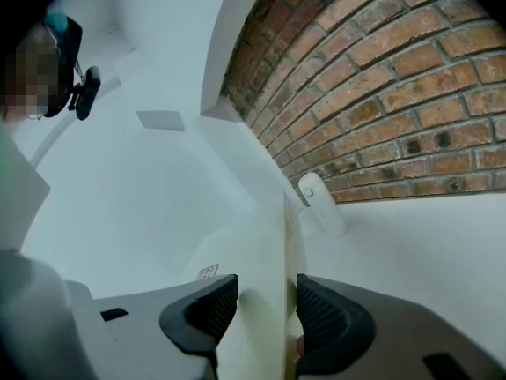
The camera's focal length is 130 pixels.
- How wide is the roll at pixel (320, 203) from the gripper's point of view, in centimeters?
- 6.7 cm
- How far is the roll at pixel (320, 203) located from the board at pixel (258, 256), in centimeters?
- 26.8 cm
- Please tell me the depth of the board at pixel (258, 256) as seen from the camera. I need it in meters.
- 0.139 m
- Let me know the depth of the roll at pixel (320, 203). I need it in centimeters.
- 34.5 cm
